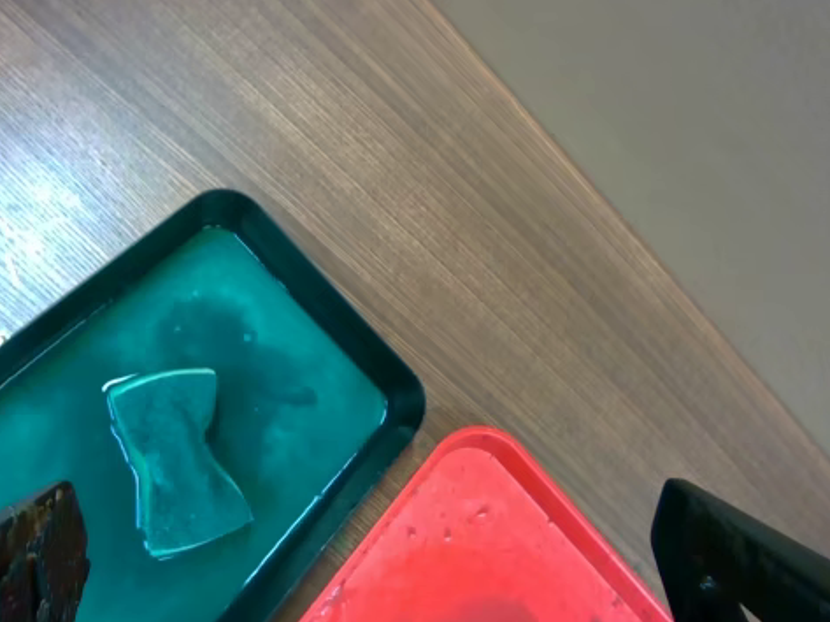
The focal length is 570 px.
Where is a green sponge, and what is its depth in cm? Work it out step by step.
Position in the image: (192, 508)
Edge pixels: (157, 375), (201, 544)
Apparent size = √((201 - 157)² + (544 - 375)²) = 175 px
Actual size ≈ 8.9 cm
Distance = focal length · actual size / apparent size = 570 · 8.9 / 175 = 29.0 cm
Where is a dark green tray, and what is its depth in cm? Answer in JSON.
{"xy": [313, 382], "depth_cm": 36.1}
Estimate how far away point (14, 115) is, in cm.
33.0
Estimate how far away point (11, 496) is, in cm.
28.4
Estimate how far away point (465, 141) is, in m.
0.466
